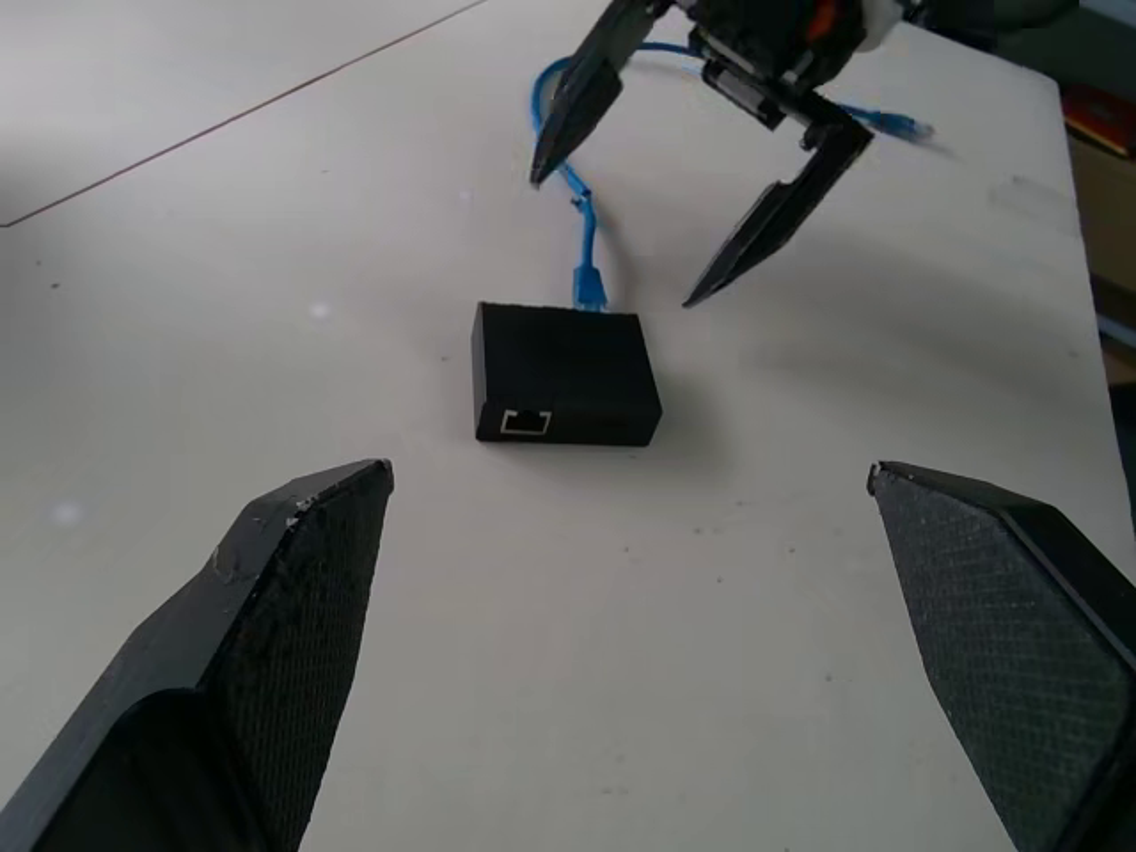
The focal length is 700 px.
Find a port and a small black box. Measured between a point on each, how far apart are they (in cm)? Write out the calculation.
Port: pixel (522, 421), depth ≈ 21.3 cm
Small black box: pixel (561, 377), depth ≈ 21.5 cm
Gap across the image ≈ 1.8 cm
Depth gap = 21.5 - 21.3 = 0.2 cm
Total distance = √(gap across the image² + depth gap²) = √(1.8² + 0.2²) = 1.8 cm
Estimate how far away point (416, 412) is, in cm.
22.1
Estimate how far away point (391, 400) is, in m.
0.222
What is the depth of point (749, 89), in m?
0.240
